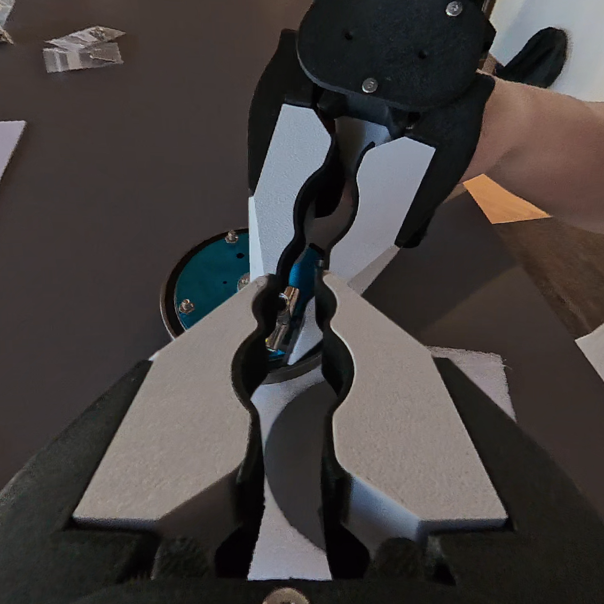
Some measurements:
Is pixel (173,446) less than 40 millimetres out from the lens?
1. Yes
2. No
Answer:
2
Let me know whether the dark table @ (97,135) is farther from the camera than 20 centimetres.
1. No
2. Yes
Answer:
2
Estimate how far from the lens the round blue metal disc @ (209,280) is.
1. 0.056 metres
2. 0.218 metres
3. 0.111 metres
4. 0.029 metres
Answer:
2
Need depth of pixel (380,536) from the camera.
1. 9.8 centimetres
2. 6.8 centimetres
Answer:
2
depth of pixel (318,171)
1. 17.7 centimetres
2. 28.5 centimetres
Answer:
1
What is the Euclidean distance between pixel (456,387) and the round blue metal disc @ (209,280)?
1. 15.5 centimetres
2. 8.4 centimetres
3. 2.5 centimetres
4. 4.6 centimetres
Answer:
1
